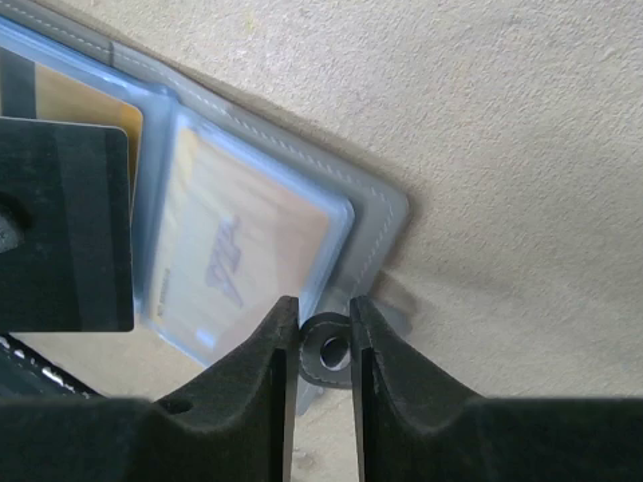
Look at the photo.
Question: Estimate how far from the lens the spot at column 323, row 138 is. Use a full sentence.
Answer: The estimated depth of the spot at column 323, row 138 from the camera is 5.9 inches.

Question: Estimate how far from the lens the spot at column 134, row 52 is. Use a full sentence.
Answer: The estimated depth of the spot at column 134, row 52 from the camera is 6.3 inches.

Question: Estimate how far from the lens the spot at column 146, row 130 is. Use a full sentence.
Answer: The estimated depth of the spot at column 146, row 130 from the camera is 6.3 inches.

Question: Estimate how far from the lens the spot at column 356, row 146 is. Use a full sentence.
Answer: The estimated depth of the spot at column 356, row 146 from the camera is 5.8 inches.

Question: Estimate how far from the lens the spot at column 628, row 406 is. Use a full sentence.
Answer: The estimated depth of the spot at column 628, row 406 from the camera is 1.3 inches.

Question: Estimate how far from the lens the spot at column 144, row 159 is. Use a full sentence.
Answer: The estimated depth of the spot at column 144, row 159 from the camera is 6.5 inches.

